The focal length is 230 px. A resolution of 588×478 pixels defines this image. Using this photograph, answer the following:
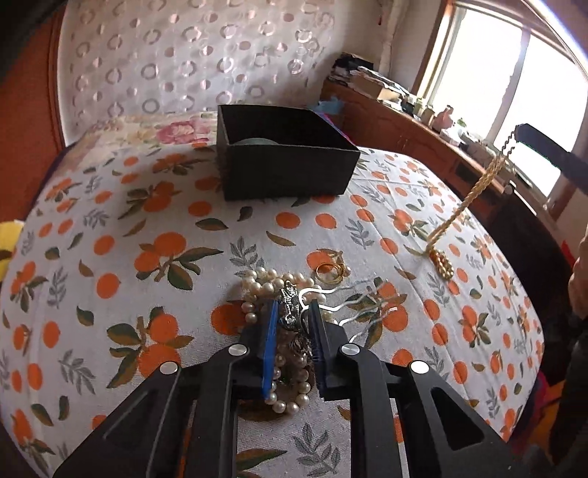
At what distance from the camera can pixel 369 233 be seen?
212 mm

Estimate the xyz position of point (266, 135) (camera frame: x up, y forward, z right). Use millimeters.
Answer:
(150, 267, -36)

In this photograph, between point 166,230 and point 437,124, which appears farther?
point 437,124

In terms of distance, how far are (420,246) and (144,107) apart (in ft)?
6.96

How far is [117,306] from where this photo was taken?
11.4 centimetres

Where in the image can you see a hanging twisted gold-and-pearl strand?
(474,191)

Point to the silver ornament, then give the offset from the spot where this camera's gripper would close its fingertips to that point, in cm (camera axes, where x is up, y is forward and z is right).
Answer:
(290, 305), offset (0.4, -0.8, -0.1)

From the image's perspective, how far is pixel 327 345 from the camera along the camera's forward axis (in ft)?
0.26

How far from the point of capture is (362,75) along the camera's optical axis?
53.78 inches

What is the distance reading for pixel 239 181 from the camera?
184 mm

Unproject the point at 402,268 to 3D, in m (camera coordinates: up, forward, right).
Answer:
(-0.017, 0.191, 0.101)

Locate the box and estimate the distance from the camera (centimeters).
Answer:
[283, 166], 18.5 centimeters

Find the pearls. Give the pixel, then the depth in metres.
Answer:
[293,409], 0.100 metres

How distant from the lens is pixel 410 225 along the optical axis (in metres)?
0.24

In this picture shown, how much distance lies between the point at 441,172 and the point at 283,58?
1595 mm

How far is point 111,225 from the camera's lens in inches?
5.93

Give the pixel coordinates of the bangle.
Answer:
(254,141)

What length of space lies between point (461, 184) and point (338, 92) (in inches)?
53.68

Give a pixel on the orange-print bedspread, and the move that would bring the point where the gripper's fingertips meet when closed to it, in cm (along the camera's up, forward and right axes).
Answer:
(110, 235), offset (4.7, 1.4, -15.4)

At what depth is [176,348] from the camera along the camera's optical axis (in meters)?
0.11

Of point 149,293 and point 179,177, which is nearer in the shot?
point 149,293

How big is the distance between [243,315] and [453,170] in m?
1.39

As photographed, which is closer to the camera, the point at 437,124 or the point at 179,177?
the point at 179,177
